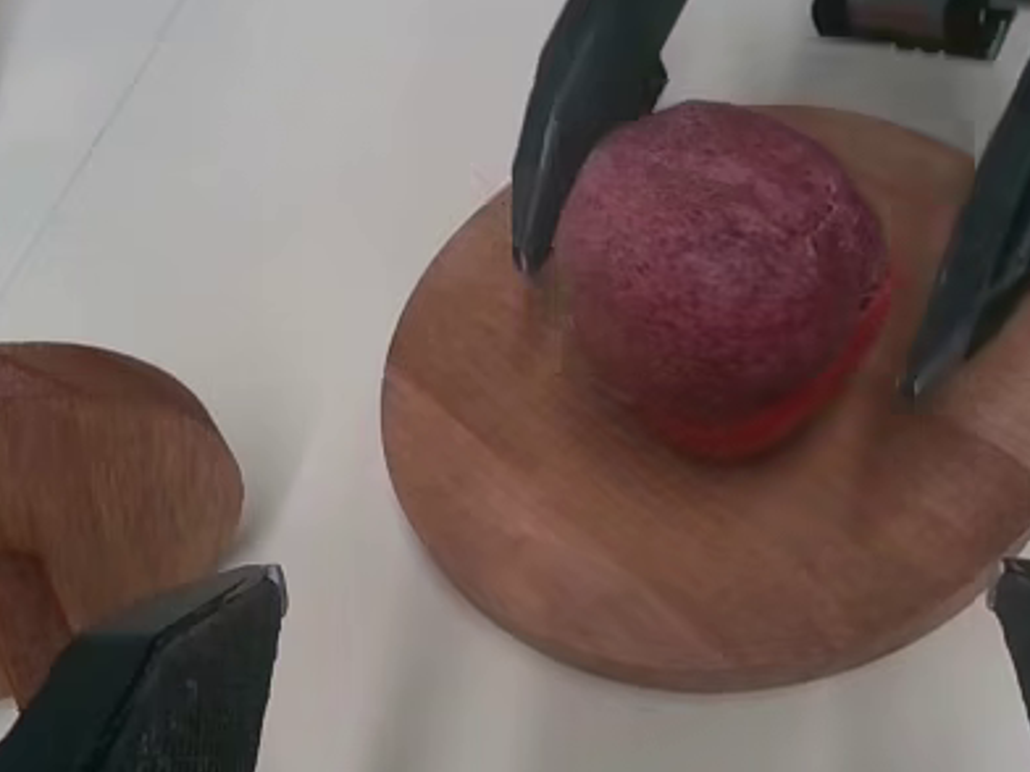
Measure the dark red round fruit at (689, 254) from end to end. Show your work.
True size: about 5.6 cm
Opposite edges: (579, 179), (850, 364)
Apparent size = sqrt((850 - 579)^2 + (364 - 179)^2) = 328 px
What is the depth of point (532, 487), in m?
0.207
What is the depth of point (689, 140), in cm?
16.9
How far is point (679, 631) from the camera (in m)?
0.186
